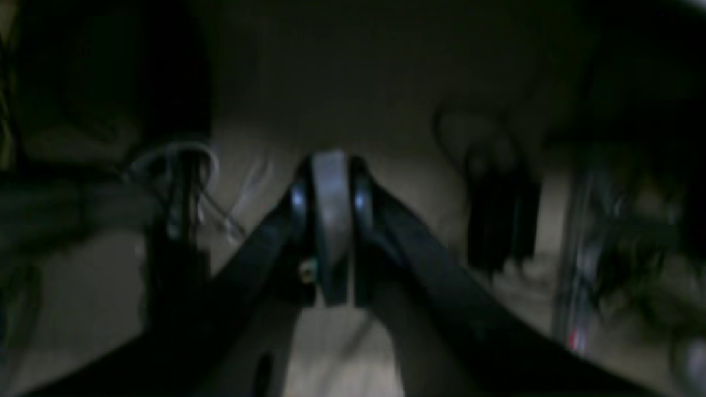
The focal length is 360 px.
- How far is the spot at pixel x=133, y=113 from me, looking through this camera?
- 43.2 cm
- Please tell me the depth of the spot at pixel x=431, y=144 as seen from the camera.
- 46.2 cm
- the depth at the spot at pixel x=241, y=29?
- 42.4 cm
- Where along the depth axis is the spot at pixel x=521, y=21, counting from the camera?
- 43.8 cm
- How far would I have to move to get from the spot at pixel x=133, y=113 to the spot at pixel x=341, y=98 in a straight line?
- 25.5 cm
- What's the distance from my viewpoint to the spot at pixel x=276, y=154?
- 46.6 cm
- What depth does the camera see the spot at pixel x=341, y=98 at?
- 44.9 cm
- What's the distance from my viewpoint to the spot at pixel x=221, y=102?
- 44.2 cm
